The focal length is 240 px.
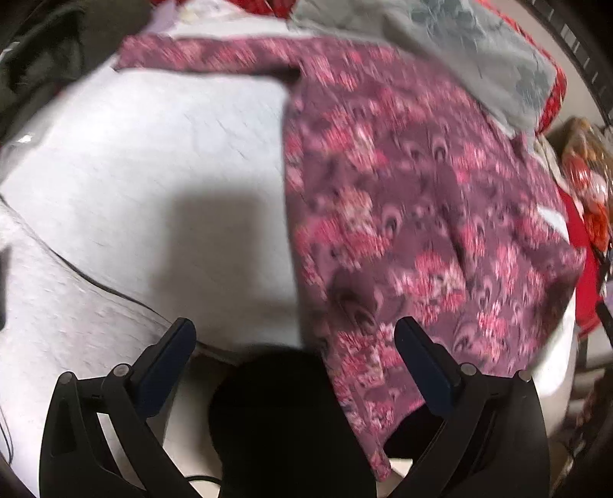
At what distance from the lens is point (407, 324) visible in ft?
0.306

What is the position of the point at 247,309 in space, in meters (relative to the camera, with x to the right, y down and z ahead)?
(-0.034, 0.041, 0.157)

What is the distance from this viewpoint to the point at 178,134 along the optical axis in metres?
0.163

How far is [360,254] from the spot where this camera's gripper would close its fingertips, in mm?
55

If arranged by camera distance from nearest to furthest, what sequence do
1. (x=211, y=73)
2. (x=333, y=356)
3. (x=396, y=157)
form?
(x=333, y=356) → (x=396, y=157) → (x=211, y=73)

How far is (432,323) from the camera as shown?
0.137m

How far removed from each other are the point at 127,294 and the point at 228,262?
0.333ft

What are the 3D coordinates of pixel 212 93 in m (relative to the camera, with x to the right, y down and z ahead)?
(-0.082, -0.153, 0.182)

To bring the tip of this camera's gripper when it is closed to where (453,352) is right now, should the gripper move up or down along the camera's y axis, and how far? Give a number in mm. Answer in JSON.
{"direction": "down", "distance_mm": 41}

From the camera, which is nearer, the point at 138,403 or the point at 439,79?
the point at 138,403

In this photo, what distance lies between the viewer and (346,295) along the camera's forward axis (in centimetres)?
14.3

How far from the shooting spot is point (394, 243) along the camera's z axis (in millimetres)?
147

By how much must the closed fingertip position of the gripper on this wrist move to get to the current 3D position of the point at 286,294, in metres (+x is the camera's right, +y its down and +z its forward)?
(-0.007, -0.005, 0.026)

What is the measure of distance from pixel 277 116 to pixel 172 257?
14.4 cm

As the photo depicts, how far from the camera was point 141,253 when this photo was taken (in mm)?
151

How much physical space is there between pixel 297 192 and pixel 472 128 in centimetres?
30.9

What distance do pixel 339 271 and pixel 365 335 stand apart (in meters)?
0.043

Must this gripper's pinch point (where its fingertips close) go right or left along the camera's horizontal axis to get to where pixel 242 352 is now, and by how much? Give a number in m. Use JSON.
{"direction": "left", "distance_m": 0.042}

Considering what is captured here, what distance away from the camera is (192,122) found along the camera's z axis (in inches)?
6.61

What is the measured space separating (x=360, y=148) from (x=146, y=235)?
174 mm

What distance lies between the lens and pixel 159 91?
0.177 metres

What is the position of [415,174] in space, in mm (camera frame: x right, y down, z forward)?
(92, -59, 160)

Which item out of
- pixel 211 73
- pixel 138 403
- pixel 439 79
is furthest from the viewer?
pixel 439 79

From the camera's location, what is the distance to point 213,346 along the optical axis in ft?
0.547

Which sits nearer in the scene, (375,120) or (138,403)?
(138,403)

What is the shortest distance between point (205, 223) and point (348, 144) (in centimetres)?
11.9

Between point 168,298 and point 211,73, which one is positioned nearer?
point 168,298
